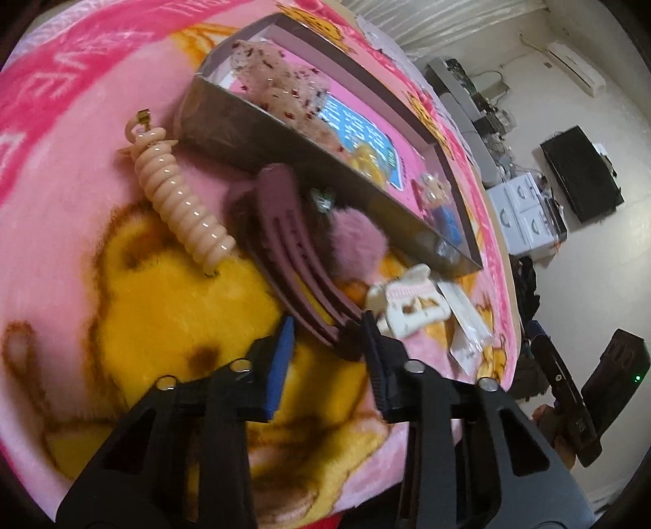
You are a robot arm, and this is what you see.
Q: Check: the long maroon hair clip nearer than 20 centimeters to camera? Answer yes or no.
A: Yes
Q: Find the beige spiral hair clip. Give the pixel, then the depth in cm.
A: (179, 195), 7.9 centimeters
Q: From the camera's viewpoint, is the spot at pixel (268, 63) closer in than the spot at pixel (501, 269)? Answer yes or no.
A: Yes
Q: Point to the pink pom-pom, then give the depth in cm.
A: (358, 244), 12.8 centimeters
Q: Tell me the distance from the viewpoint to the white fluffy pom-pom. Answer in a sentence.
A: The camera can't see the white fluffy pom-pom from here.
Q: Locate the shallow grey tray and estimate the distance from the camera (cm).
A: (293, 143), 10.5 centimeters
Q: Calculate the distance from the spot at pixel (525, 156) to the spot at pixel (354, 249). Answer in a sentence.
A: The actual distance between the spot at pixel (525, 156) and the spot at pixel (354, 249) is close to 239.7 centimeters.
